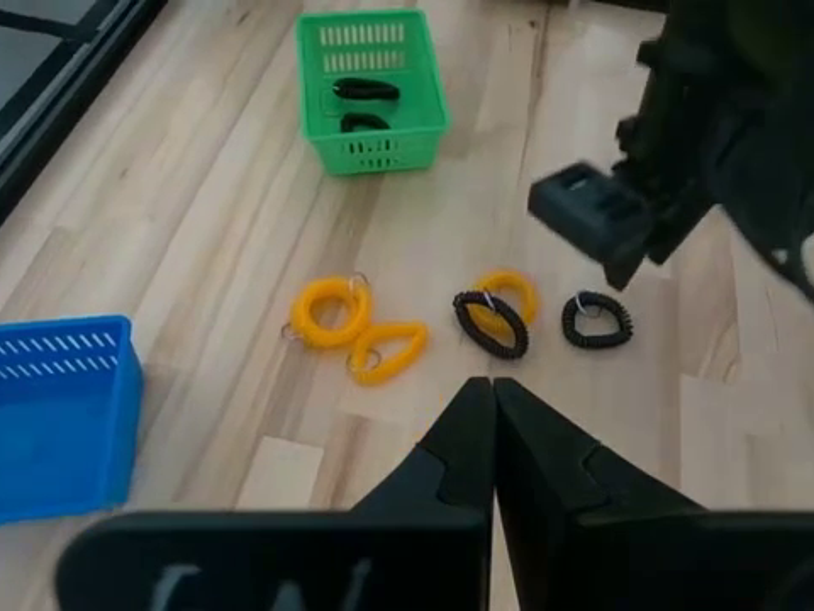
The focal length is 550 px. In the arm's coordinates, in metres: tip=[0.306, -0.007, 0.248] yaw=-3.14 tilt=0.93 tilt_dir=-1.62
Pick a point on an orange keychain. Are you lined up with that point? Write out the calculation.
Orange keychain: at (389, 331)
Where the gripper would land if it went straight down: (433, 580)
Offset right in the image ≈ -0.035 m
Offset up in the image ≈ 0.157 m
Image right, in the arm's axes = (cos(yaw), sin(yaw)) = (cos(-3.14), sin(-3.14)) = (-1.000, -0.002)
Image up, in the arm's axes = (-sin(yaw), cos(yaw)) = (0.002, -1.000)
Move = offset right × image right + offset up × image up = -0.035 × (-1.000, -0.002) + 0.157 × (0.002, -1.000) = (0.035, -0.157) m
Goal = tip + move = (0.306, -0.007) + (0.035, -0.157) = (0.341, -0.164) m
Length of the move = √(0.035² + (-0.157)²) = 0.161 m
Lined up (within 0.02 m)? 0.161 ≥ 0.02, so no
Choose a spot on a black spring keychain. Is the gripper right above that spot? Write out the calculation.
Black spring keychain: at (587, 299)
Where the gripper would land if it went straight down: (433, 580)
Offset right in the image ≈ 0.112 m
Offset up in the image ≈ 0.191 m
Image right, in the arm's axes = (cos(yaw), sin(yaw)) = (cos(-3.14), sin(-3.14)) = (-1.000, -0.002)
Image up, in the arm's axes = (-sin(yaw), cos(yaw)) = (0.002, -1.000)
Move = offset right × image right + offset up × image up = 0.112 × (-1.000, -0.002) + 0.191 × (0.002, -1.000) = (-0.112, -0.191) m
Goal = tip + move = (0.306, -0.007) + (-0.112, -0.191) = (0.194, -0.198) m
Length of the move = √((-0.112)² + (-0.191)²) = 0.221 m
Lined up (within 0.02 m)? 0.221 ≥ 0.02, so no
